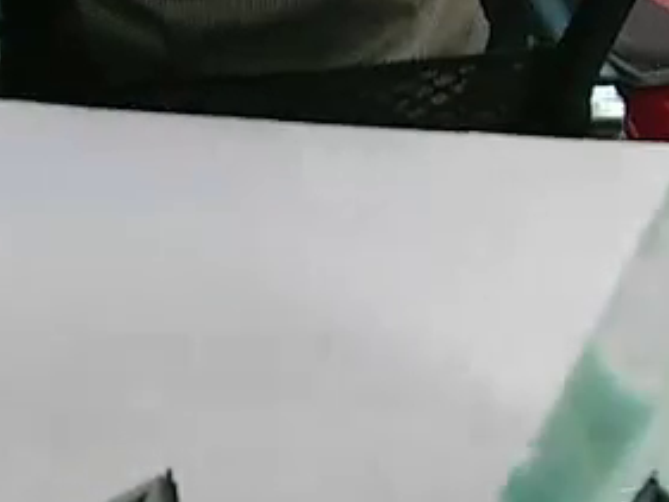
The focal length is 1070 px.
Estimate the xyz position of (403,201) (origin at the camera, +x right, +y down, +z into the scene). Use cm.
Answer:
(2.9, -2.1, 45.4)

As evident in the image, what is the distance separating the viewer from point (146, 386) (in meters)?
0.369

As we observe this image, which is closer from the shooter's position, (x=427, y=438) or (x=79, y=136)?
(x=427, y=438)

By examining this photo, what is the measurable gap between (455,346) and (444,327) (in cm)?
1.0

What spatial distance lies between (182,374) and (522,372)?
118 mm

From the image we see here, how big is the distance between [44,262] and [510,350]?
0.182 metres

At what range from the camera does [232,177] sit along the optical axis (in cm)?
46.7

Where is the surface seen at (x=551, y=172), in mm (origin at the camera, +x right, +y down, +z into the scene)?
(92, -33, 473)

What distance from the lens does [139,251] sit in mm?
426

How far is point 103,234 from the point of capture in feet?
1.423

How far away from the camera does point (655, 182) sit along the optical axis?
470 mm

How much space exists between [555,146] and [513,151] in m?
0.019

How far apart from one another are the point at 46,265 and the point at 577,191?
0.727 ft

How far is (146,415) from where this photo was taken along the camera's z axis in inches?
14.09

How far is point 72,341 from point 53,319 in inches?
0.57

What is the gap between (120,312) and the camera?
397 mm

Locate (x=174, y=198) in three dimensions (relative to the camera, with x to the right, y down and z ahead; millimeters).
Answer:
(-68, -22, 454)

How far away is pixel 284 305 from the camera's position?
0.403 m

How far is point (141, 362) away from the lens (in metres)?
0.377
